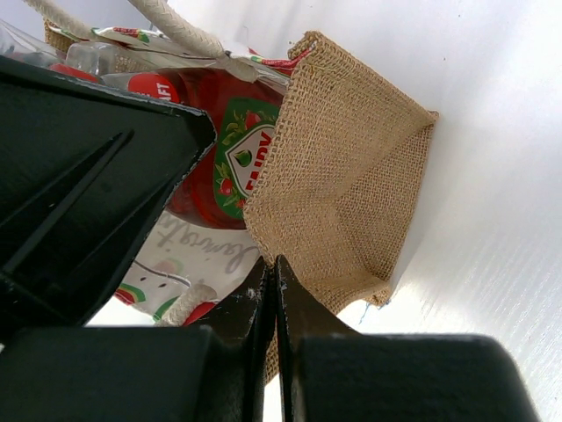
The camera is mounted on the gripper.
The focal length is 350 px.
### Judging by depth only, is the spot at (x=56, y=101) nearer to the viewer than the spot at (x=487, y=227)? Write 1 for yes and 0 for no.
1

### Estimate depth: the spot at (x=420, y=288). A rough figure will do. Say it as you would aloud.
twenty-three centimetres

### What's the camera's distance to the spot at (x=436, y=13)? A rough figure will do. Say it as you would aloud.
twenty-three centimetres

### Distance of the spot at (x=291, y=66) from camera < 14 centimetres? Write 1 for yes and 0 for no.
1

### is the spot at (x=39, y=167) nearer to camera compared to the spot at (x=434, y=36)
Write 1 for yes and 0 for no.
1

